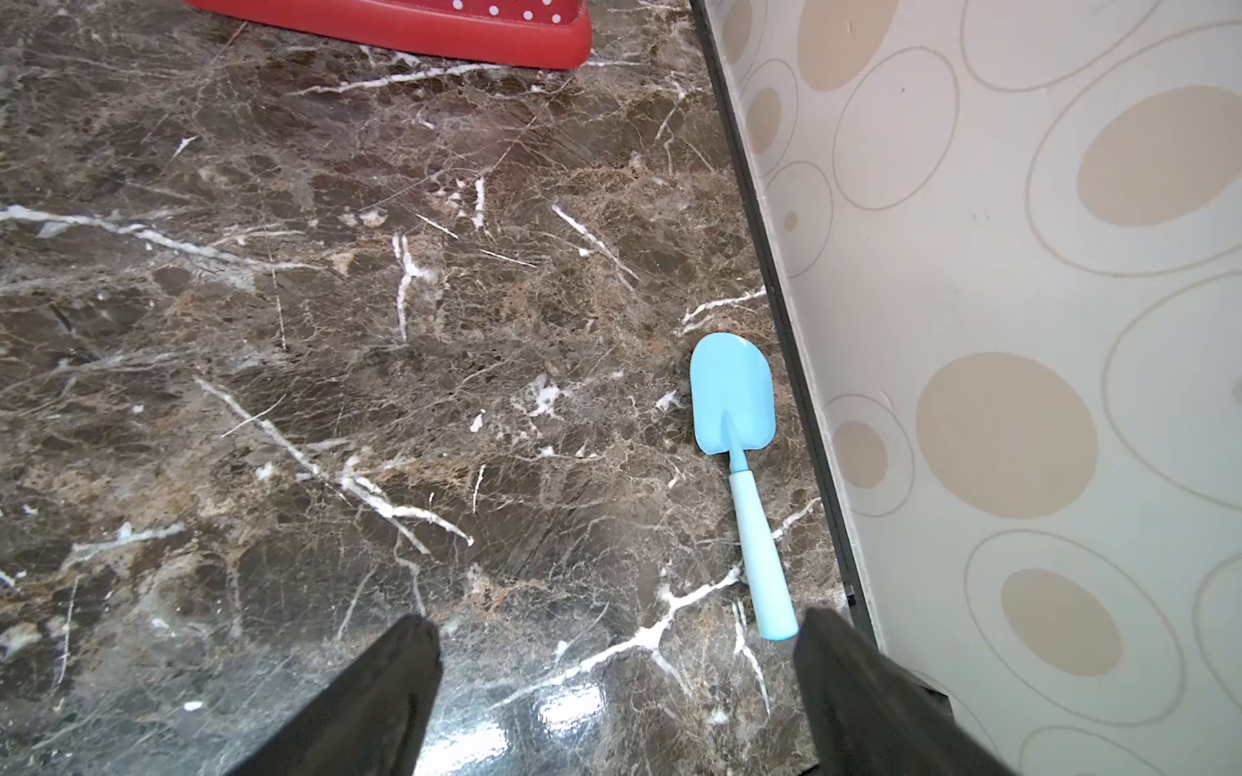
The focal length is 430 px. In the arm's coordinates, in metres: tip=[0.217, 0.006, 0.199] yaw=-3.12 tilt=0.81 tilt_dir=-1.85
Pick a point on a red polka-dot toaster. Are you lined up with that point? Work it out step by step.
Red polka-dot toaster: pixel (528, 33)
Where the gripper would land, going straight down: (528, 565)
Error right in the image ≈ -0.030 m
Error up in the image ≈ 0.350 m
Image right, in the arm's axes = (cos(yaw), sin(yaw)) = (cos(-3.12), sin(-3.12)) = (-1.000, -0.022)
Image up, in the arm's axes = (-sin(yaw), cos(yaw)) = (0.022, -1.000)
Move = error right * image right + error up * image up = -0.030 * (-1.000, -0.022) + 0.350 * (0.022, -1.000) = (0.038, -0.349) m
Target = tip + move = (0.217, 0.006) + (0.038, -0.349) = (0.255, -0.343) m
Length of the move = sqrt(0.038^2 + (-0.349)^2) = 0.351 m
Lined up (within 0.02 m)? 0.351 >= 0.02, so no
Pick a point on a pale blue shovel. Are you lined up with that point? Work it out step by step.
Pale blue shovel: pixel (731, 373)
Where the gripper would land, going straight down: (528, 565)
Error right in the image ≈ 0.139 m
Error up in the image ≈ 0.126 m
Image right, in the arm's axes = (cos(yaw), sin(yaw)) = (cos(-3.12), sin(-3.12)) = (-1.000, -0.022)
Image up, in the arm's axes = (-sin(yaw), cos(yaw)) = (0.022, -1.000)
Move = error right * image right + error up * image up = 0.139 * (-1.000, -0.022) + 0.126 * (0.022, -1.000) = (-0.136, -0.129) m
Target = tip + move = (0.217, 0.006) + (-0.136, -0.129) = (0.081, -0.123) m
Length of the move = sqrt((-0.136)^2 + (-0.129)^2) = 0.187 m
Lined up (within 0.02 m)? 0.187 >= 0.02, so no
